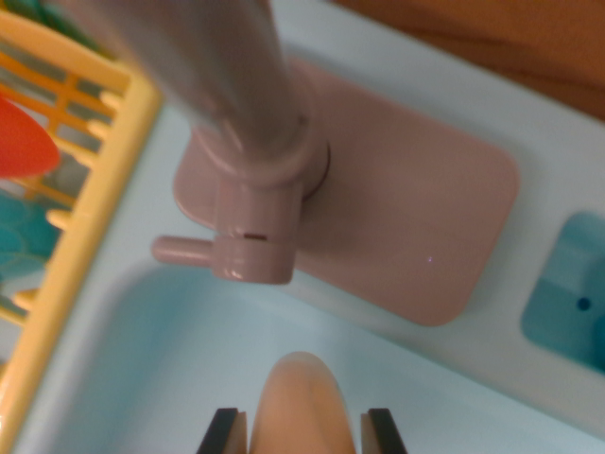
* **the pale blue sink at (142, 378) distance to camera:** 9 in
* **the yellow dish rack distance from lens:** 6 in
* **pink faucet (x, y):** (248, 188)
